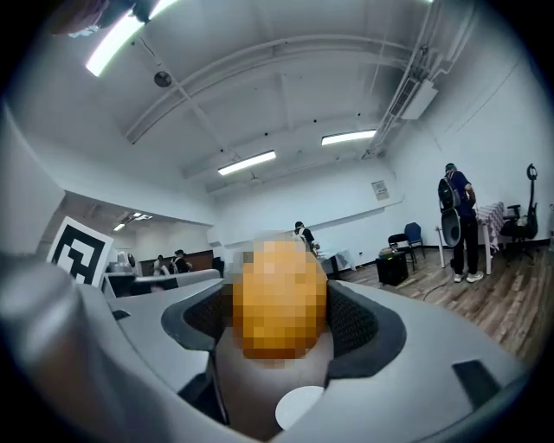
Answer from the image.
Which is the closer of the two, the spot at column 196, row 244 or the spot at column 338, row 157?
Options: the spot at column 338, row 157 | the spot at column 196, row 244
the spot at column 338, row 157

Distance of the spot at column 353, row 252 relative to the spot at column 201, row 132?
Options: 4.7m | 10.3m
4.7m

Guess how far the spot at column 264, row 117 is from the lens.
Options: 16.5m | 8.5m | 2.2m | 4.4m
2.2m

